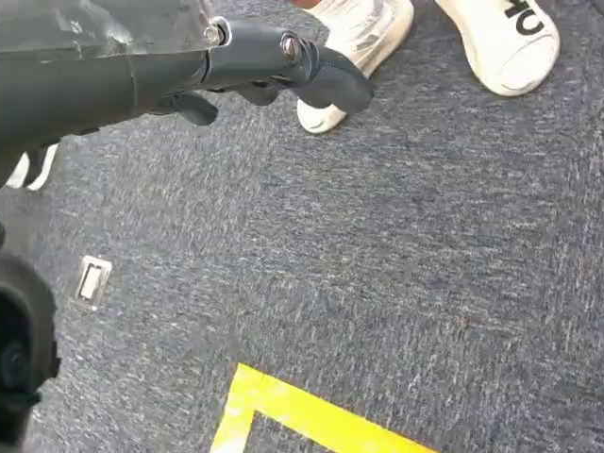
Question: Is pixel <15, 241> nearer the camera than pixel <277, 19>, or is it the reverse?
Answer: pixel <277, 19>

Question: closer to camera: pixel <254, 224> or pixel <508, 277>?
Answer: pixel <508, 277>

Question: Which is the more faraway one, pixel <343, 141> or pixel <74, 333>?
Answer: pixel <74, 333>

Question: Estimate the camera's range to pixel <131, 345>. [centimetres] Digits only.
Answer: 90.2

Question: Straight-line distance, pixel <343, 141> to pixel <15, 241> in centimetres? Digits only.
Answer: 115.9

